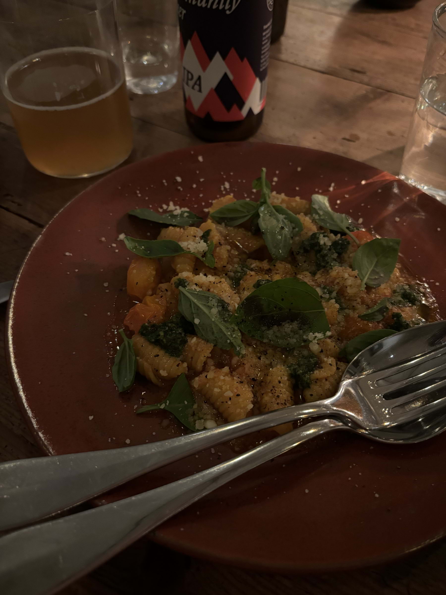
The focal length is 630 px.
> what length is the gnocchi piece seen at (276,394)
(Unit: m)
0.035 m
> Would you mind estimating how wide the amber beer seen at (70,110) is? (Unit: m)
0.084 m
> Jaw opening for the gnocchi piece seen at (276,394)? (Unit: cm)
2.0 cm
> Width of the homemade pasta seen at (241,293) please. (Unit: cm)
17.2 cm
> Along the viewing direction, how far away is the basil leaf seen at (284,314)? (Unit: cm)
35.9 cm
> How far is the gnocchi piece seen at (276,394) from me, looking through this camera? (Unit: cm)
33.5 cm
